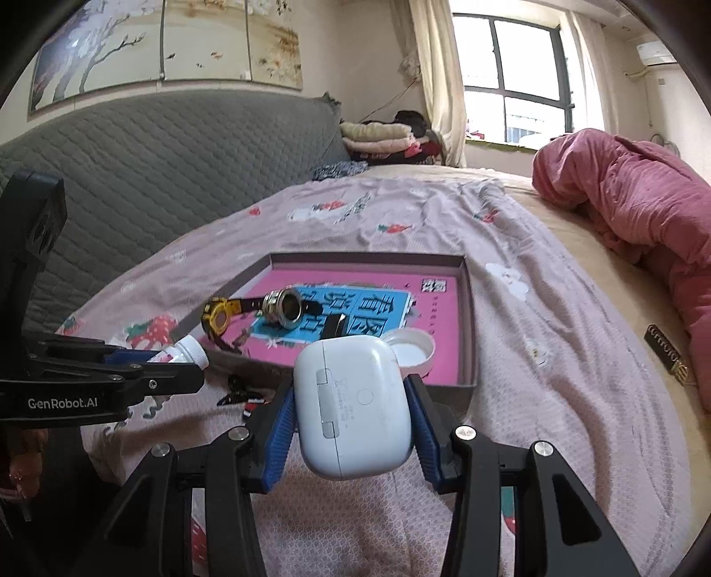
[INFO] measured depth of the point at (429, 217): 0.562 m
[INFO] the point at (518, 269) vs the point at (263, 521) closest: the point at (263, 521)
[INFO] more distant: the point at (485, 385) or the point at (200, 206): the point at (200, 206)
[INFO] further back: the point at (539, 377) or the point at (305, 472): the point at (539, 377)
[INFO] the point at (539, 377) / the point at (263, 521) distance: 0.250 m
